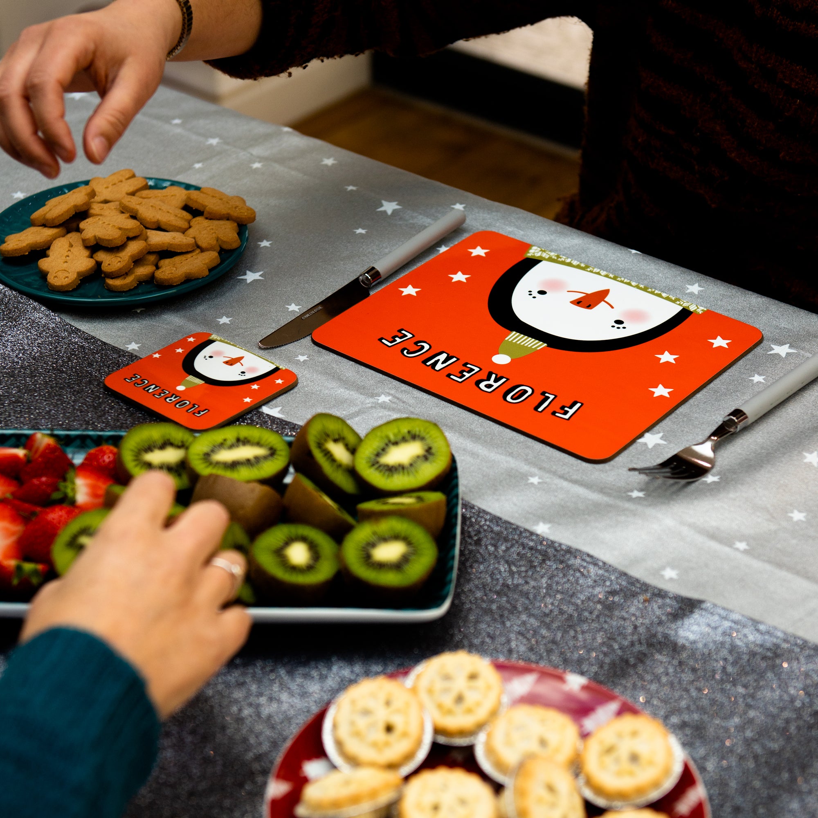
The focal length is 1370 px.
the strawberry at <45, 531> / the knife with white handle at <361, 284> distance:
34 cm
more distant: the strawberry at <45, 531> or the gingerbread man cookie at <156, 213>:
The gingerbread man cookie
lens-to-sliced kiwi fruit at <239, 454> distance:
76 cm
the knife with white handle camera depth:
97 cm
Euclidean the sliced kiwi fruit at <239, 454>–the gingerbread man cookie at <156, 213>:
29 cm
